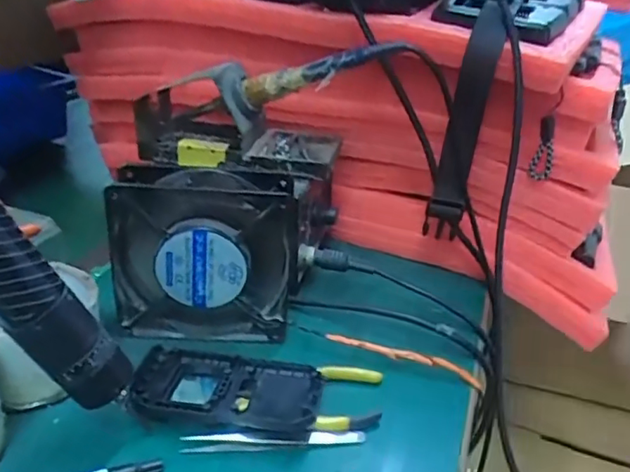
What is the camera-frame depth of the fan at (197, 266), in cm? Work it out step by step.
Opposite edges: (110, 255), (290, 255)
Physical span parallel to the image plane ≈ 12.7 cm
Apparent span = 290 - 110 = 180 px
Focal length ≈ 560 px
Distance = focal length × physical span / apparent span = 560 × 12.7 / 180 = 39.5 cm
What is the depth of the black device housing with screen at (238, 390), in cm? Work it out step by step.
Opposite edges: (133, 379), (319, 404)
Physical span parallel to the image plane ≈ 11.7 cm
Apparent span = √((319 - 133)² + (404 - 379)²) = 188 px
Distance = focal length × physical span / apparent span = 560 × 11.7 / 188 = 34.9 cm
